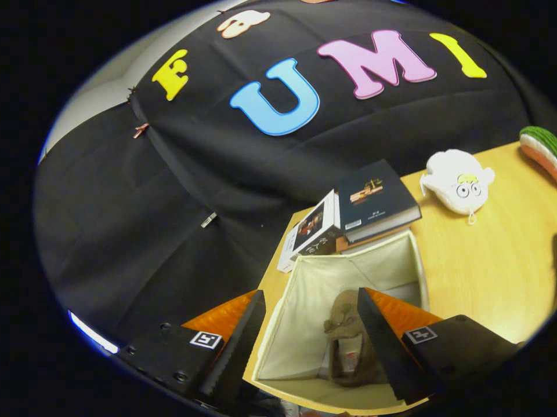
Point x=234, y=212 and point x=429, y=222: which one is nearer to the camera? -> point x=429, y=222
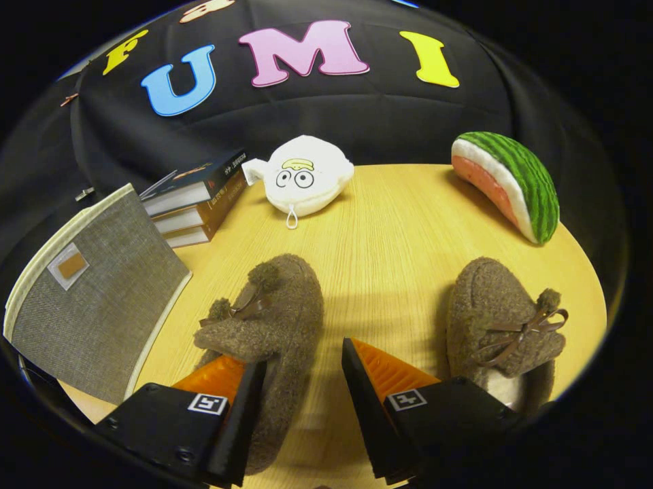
Point x=454, y=147 and point x=209, y=375: which one is nearer to the camera? -> point x=209, y=375
